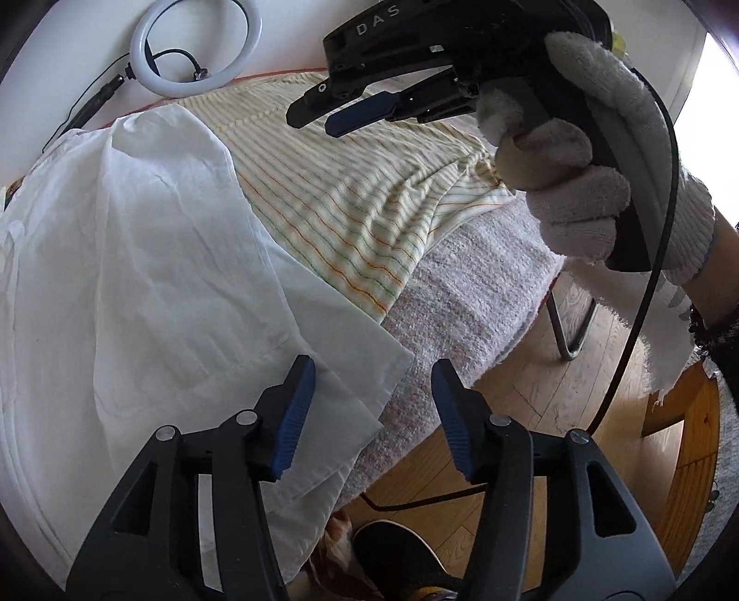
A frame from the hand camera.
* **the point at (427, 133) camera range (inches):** 12.2
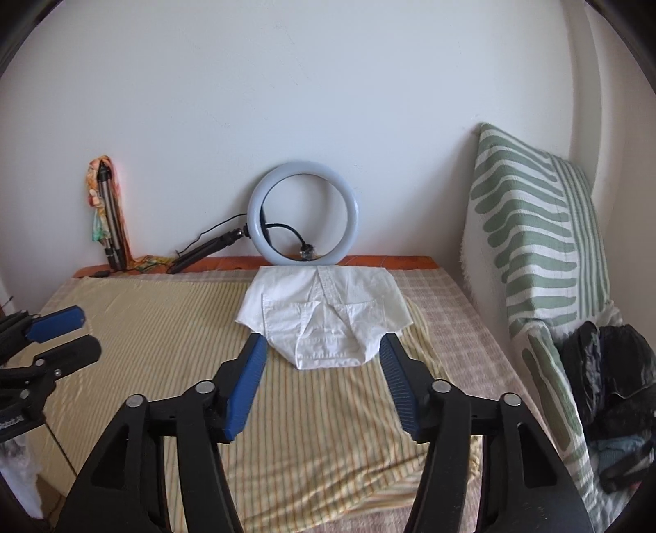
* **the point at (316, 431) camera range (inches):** 10.6
